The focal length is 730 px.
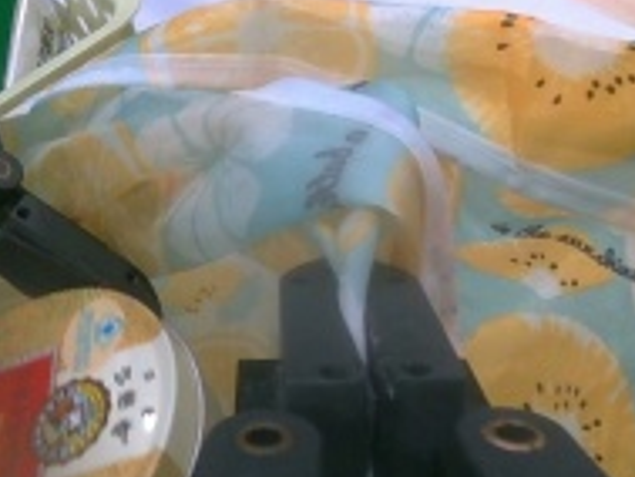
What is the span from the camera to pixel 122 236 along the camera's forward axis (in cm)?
16.8

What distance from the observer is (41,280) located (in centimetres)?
16.1

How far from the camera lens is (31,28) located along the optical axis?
0.26 meters

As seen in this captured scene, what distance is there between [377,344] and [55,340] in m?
0.09

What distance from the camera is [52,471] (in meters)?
0.13

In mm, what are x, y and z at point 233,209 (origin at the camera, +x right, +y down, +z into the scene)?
(-17, -6, 151)

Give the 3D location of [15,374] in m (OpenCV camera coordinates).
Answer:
(-0.062, 0.028, 0.145)

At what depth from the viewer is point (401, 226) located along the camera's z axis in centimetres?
11.5

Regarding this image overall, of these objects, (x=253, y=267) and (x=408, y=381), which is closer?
(x=408, y=381)

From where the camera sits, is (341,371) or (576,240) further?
(576,240)

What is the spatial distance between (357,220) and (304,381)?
0.04 metres

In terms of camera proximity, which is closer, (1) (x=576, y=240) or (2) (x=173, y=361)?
(2) (x=173, y=361)

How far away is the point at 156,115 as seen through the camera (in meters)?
0.16

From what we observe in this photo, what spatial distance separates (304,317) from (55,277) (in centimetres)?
8.8

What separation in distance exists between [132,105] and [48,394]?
0.212 ft

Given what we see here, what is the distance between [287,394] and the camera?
0.257ft

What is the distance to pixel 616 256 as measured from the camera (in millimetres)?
185
